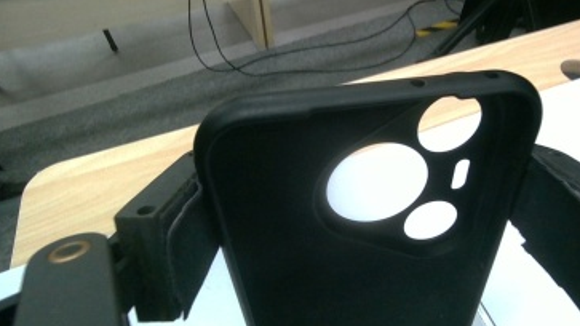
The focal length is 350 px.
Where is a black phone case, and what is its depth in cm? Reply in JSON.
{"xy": [331, 272], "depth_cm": 9.4}
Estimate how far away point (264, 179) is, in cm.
7.6
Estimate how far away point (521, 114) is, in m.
0.077
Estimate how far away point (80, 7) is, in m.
1.030
